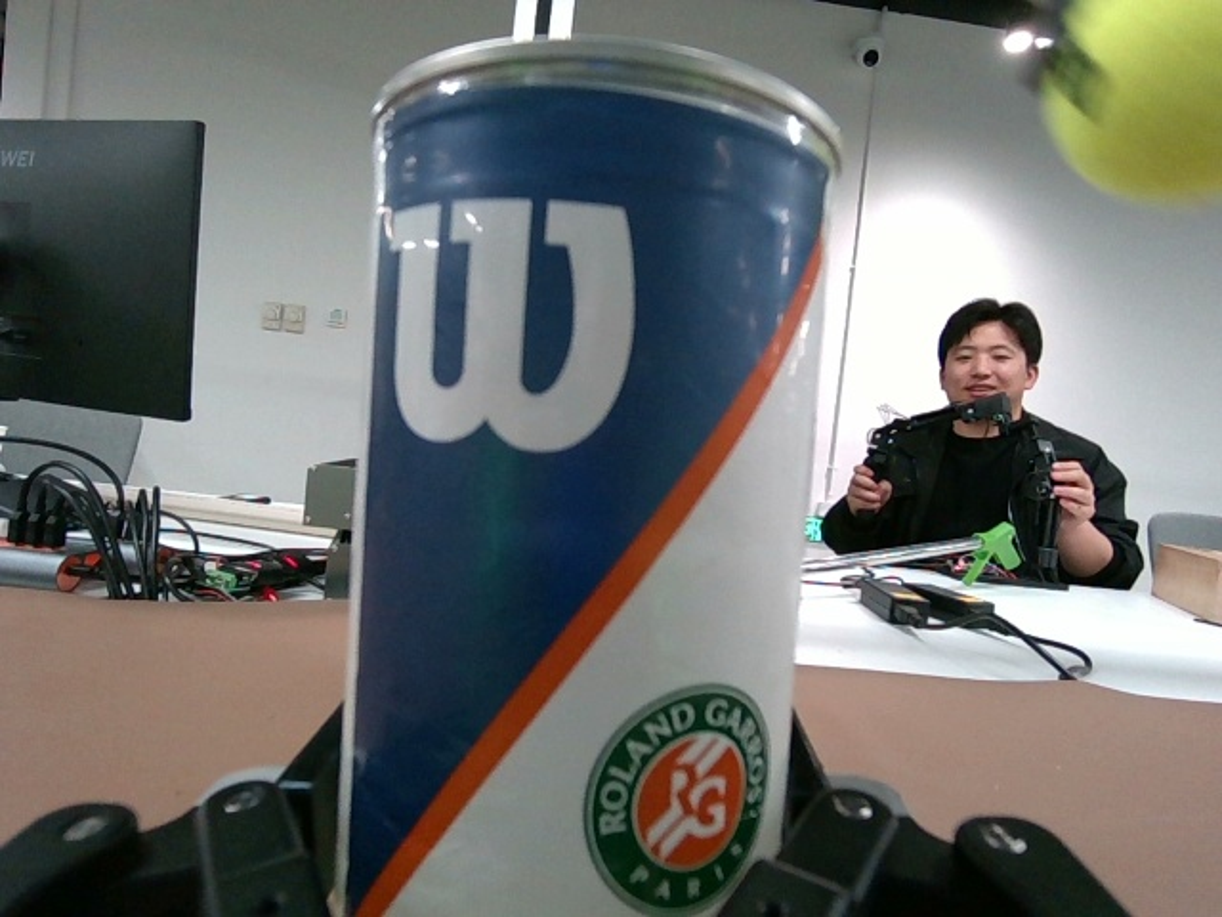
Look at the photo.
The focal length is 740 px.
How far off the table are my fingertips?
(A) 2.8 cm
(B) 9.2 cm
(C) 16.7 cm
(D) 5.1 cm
B
